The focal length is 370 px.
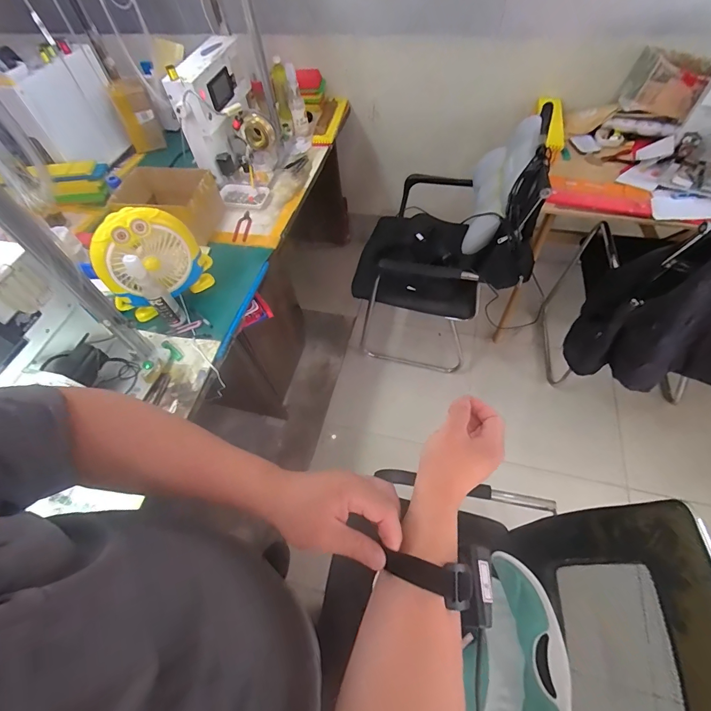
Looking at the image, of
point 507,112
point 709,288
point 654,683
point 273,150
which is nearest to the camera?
point 654,683

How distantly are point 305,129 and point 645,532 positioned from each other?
1592 millimetres

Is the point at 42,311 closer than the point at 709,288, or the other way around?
the point at 42,311

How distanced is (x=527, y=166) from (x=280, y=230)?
74.1 centimetres

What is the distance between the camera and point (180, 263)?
0.97 metres

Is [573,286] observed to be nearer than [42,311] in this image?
No

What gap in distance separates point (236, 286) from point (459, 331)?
3.637ft

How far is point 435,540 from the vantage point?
0.34 metres

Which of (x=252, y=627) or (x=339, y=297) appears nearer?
(x=252, y=627)

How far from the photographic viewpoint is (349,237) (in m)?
2.14

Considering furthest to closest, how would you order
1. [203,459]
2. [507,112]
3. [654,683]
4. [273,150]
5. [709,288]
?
[507,112]
[273,150]
[709,288]
[654,683]
[203,459]

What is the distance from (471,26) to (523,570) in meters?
1.72

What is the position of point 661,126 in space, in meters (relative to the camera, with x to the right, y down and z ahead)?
(1.047, -0.785, 1.267)

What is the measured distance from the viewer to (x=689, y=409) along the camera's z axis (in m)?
1.55

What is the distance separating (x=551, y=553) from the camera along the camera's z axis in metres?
0.76

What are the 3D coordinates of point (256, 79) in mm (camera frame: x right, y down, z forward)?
(-372, -1034, 1374)

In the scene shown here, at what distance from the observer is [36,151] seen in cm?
130.7

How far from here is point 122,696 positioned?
0.20 meters

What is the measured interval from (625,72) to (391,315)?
1.25 metres

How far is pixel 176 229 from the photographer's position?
3.025 ft

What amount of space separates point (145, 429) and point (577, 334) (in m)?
1.29

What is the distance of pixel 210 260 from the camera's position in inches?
41.11

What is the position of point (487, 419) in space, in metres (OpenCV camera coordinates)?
(0.148, 0.072, 0.415)
